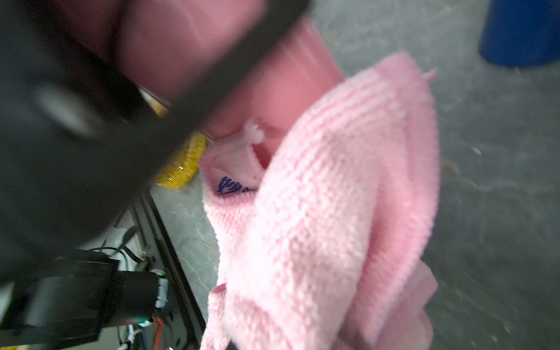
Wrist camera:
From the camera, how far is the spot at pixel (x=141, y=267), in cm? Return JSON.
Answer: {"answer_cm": 34.3}
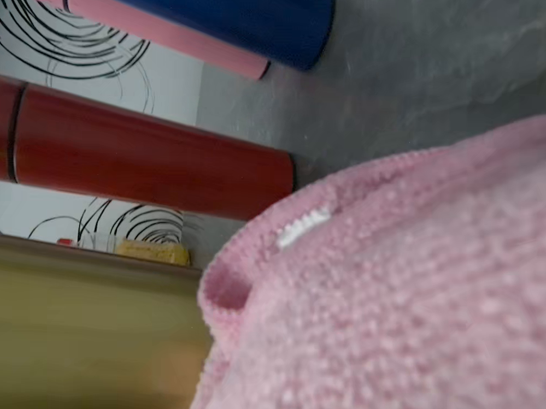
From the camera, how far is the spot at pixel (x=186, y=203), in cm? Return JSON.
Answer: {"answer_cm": 28.7}
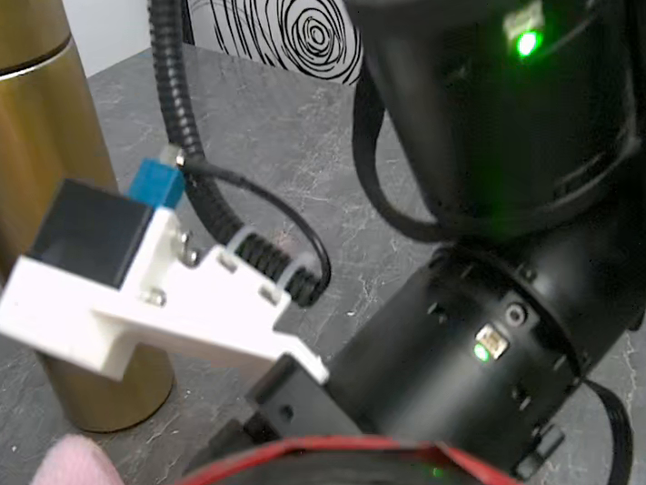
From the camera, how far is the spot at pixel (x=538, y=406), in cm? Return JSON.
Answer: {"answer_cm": 15.6}
